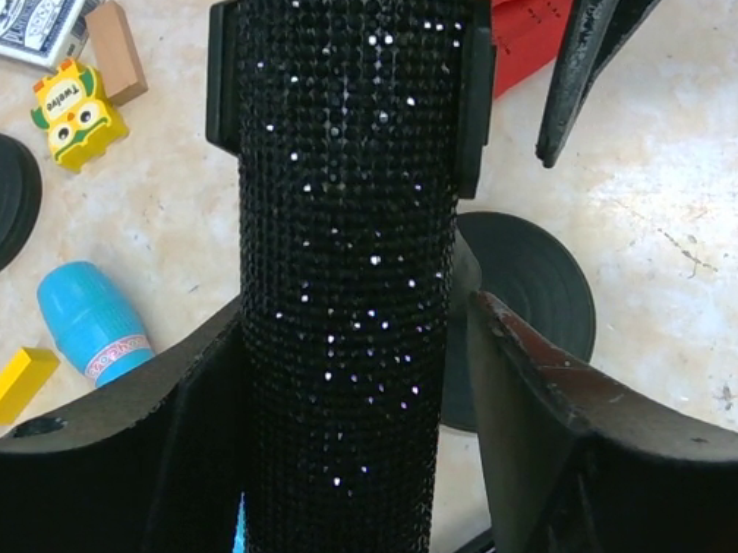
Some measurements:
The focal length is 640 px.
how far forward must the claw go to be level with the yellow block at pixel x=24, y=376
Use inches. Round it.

about 4 inches

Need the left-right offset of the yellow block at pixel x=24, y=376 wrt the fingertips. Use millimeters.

left by 202 millimeters

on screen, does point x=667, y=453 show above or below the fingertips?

below

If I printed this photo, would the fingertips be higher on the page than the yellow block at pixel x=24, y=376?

yes

